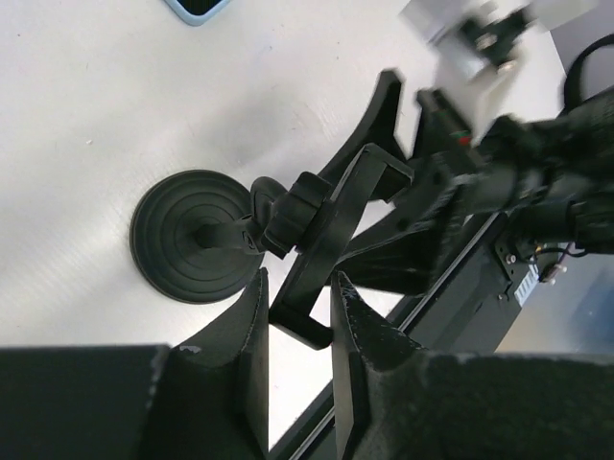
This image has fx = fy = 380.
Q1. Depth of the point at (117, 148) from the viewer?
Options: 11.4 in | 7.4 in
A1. 11.4 in

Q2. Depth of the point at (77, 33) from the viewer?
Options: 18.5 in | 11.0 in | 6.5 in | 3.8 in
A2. 11.0 in

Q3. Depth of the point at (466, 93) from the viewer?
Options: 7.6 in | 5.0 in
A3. 7.6 in

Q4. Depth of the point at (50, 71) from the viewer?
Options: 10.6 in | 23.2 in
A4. 10.6 in

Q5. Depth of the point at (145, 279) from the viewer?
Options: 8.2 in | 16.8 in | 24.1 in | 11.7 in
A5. 11.7 in

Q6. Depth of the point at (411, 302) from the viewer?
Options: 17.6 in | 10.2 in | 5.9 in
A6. 17.6 in

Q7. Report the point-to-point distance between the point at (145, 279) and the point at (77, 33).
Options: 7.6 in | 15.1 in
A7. 7.6 in

